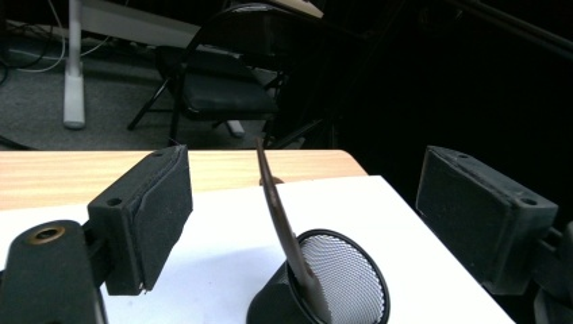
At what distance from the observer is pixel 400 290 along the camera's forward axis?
1.251 ft

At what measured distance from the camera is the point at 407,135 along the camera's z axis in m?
1.230

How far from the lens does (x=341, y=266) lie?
0.269 meters

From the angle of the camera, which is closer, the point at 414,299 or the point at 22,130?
the point at 414,299

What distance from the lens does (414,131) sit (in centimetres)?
120.8

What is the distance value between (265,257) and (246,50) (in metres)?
0.750

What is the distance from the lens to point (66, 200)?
0.298 m

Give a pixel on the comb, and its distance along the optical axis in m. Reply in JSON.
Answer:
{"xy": [280, 223], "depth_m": 0.139}

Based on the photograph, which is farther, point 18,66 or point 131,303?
point 18,66

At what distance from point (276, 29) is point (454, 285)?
2.608 feet

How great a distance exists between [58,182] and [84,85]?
1396 mm

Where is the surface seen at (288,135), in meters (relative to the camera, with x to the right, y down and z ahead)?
(0.011, -0.133, 1.476)

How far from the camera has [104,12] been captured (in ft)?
4.144

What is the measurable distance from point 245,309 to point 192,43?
74.5cm

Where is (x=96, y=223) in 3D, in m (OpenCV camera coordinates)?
(-0.043, 0.014, 0.066)

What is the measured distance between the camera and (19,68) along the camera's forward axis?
51.97 inches

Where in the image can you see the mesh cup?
(352, 284)

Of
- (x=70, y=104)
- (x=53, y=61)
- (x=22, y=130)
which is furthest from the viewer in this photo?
(x=53, y=61)

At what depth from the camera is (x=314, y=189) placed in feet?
1.518
